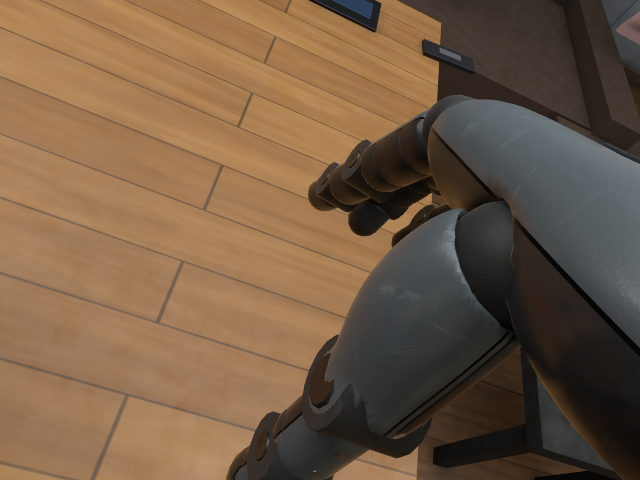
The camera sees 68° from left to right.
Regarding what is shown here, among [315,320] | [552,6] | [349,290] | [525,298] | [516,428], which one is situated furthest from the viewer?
[552,6]

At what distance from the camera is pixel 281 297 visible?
660 millimetres

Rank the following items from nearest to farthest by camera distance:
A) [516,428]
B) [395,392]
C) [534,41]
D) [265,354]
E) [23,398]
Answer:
1. [395,392]
2. [23,398]
3. [265,354]
4. [516,428]
5. [534,41]

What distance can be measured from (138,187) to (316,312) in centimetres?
30.4

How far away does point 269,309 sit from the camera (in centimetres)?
64.4

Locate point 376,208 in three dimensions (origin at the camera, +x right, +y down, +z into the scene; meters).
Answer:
(0.025, -0.014, 0.211)

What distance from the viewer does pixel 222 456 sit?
0.533 meters

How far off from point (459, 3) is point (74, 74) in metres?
1.984

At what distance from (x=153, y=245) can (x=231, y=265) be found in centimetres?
10.6

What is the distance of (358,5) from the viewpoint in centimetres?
109.6

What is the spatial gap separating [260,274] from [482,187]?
587mm

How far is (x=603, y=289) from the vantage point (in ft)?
0.200

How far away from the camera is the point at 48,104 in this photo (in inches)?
26.56

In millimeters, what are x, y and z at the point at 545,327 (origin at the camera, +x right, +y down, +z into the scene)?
(32, 12, 68)

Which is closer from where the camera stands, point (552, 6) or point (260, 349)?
point (260, 349)

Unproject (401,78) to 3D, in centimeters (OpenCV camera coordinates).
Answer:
(17.7, -35.1, 103.1)

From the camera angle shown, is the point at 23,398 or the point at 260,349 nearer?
the point at 23,398

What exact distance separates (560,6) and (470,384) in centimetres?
315.8

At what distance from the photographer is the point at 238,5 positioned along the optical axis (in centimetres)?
94.7

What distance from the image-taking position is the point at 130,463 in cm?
49.8

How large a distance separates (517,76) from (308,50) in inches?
56.78

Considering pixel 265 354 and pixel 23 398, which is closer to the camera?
pixel 23 398

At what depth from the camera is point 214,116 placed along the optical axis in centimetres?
77.9
